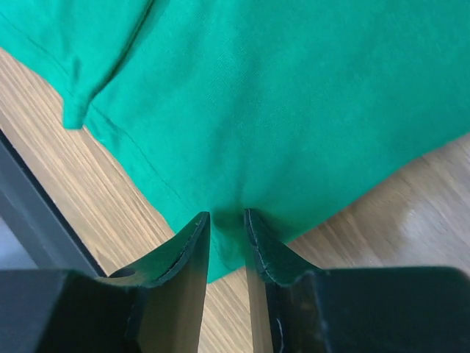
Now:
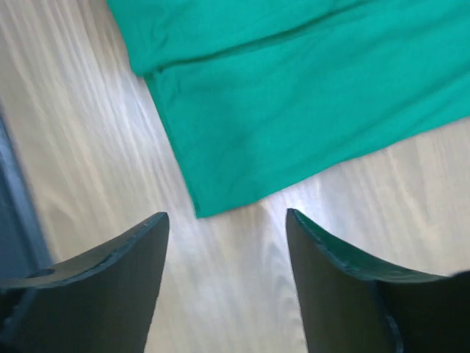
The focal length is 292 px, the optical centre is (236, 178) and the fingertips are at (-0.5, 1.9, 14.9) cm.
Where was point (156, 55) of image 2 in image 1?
[74, 97]
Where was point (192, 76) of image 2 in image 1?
[114, 105]
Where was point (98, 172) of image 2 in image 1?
[106, 220]
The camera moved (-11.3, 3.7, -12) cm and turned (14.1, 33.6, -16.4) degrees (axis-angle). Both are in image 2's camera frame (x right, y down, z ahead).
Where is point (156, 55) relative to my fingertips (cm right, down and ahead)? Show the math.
Same point in image 1: (74, 97)
Lens distortion: small
Without the rotation = (74, 97) rotated by (-14.1, -33.6, 16.4) degrees = (-224, 36)
Parallax in x = -224 - 156 = -380 px
Pixels from centre = -224 - 236 = -460 px
Depth = (focal length * move right - pixels from centre * move ahead) / parallax = (292 * (-11.3) - (-460) * (-12)) / (-380) = (-3299.6 - 5520) / (-380) = -8819.6 / (-380) = 23.2 cm
Right of the camera: about -6.5 cm
Down from the camera: about -9.9 cm
From the fingertips = (right, down, depth) - fingertips = (-6.5, -9.9, 23.2) - (-0.5, 1.9, 14.9) = (-6.0, -11.8, 8.3) cm
Would closing now pinch that exact spot? no
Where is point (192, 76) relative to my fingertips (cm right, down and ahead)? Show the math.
Same point in image 1: (114, 105)
Lens distortion: small
Without the rotation = (114, 105) rotated by (-14.1, -33.6, 16.4) degrees = (-137, 80)
Parallax in x = -137 - 192 = -329 px
Pixels from centre = -137 - 236 = -373 px
Depth = (focal length * move right - pixels from centre * move ahead) / parallax = (292 * (-11.3) - (-373) * (-12)) / (-329) = (-3299.6 - 4476) / (-329) = -7775.6 / (-329) = 23.6 cm
Right of the camera = (x - centre x) * depth / focal length = (192 - 236) * 23.6 / 292 = -3.6 cm
Down from the camera = (y - centre y) * depth / focal length = (76 - 178) * 23.6 / 292 = -8.2 cm
From the fingertips = (right, down, depth) - fingertips = (-3.6, -8.2, 23.6) - (-0.5, 1.9, 14.9) = (-3.1, -10.1, 8.7) cm
Would closing now pinch that exact spot? no
